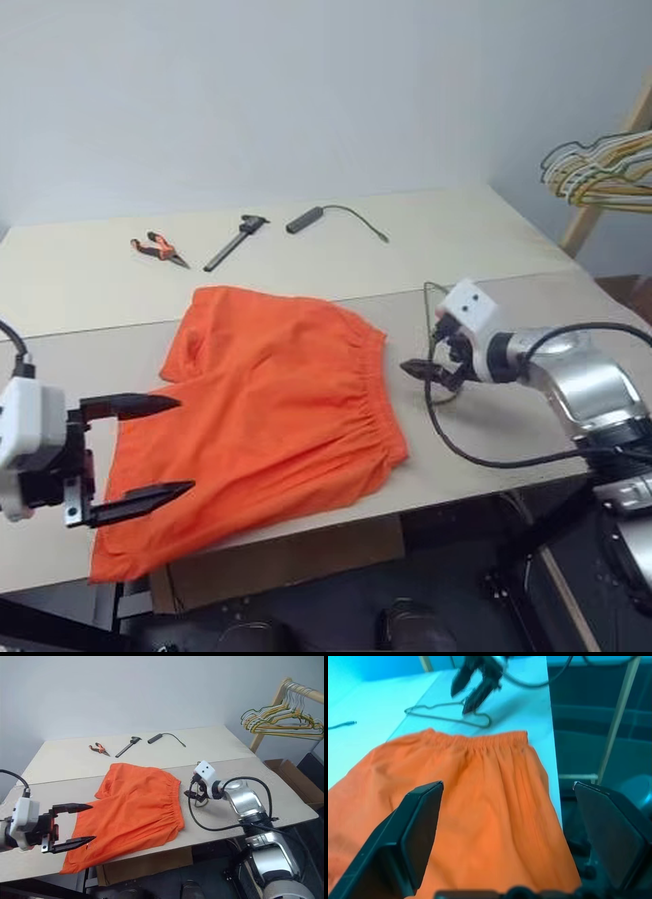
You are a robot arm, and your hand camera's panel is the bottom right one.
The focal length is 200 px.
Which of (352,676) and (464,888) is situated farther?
(352,676)

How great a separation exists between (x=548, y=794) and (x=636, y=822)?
186mm

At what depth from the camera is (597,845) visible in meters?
0.084

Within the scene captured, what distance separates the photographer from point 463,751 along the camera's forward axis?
1.119ft

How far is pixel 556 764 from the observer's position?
0.314 metres

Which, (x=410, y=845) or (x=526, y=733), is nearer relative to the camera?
(x=410, y=845)

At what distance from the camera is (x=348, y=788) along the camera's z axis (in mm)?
330

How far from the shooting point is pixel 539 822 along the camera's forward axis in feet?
0.743

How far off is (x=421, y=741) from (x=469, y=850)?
24.6cm

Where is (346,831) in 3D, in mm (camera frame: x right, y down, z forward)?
(-198, 73, 271)

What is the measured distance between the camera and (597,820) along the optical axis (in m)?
0.084

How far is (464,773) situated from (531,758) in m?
0.106

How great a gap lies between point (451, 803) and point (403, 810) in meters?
0.211

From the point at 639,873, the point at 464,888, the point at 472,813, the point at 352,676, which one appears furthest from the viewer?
the point at 352,676

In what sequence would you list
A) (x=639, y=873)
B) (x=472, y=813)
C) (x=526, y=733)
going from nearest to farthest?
(x=639, y=873) → (x=472, y=813) → (x=526, y=733)

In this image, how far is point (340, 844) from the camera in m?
0.256

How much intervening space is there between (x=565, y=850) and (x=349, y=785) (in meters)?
0.347

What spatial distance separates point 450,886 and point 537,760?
0.196 metres

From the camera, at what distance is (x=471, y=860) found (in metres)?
0.219

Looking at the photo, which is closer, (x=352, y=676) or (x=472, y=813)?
(x=472, y=813)

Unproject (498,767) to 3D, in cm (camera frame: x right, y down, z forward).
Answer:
(1.1, -1.5, 29.1)

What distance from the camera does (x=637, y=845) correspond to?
0.061 metres

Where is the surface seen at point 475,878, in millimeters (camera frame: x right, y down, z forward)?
(-15, 105, 207)
